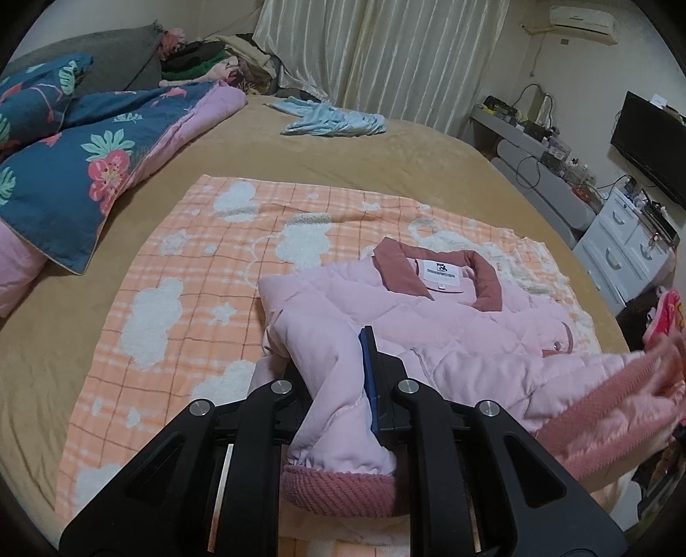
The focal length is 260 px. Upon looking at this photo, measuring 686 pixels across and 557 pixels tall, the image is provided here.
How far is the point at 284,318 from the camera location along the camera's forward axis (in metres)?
0.107

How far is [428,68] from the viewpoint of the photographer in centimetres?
187.2

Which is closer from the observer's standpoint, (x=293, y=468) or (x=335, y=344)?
(x=293, y=468)

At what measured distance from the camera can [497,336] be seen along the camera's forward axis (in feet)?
0.927

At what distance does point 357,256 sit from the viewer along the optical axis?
452 mm

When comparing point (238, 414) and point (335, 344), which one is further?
point (335, 344)

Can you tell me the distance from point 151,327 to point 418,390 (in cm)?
34.7

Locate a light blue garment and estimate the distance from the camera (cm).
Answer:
[330,118], 92.4 cm

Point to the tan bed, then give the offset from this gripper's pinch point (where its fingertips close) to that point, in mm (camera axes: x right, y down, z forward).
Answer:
(386, 159), offset (146, -414, 684)

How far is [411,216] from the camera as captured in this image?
56.0 centimetres

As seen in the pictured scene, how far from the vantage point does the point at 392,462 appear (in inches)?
2.54

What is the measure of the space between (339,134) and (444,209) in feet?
1.694

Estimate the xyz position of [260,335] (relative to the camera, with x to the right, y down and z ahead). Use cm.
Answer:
(-10.3, 7.8, 31.5)

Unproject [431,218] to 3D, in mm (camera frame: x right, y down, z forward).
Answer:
(199, -123, 565)

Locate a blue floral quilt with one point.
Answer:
[73,163]

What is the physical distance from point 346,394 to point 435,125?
291.5 centimetres

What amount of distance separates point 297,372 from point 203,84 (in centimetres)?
130.1

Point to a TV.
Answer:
[652,142]

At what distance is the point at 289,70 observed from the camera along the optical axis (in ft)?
6.142

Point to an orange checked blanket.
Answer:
[185,274]

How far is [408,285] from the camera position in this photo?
1.221ft

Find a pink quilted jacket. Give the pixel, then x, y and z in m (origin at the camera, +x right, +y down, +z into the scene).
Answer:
[429, 317], at (0.101, 0.052, 0.295)

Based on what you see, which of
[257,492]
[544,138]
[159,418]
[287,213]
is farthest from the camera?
[544,138]
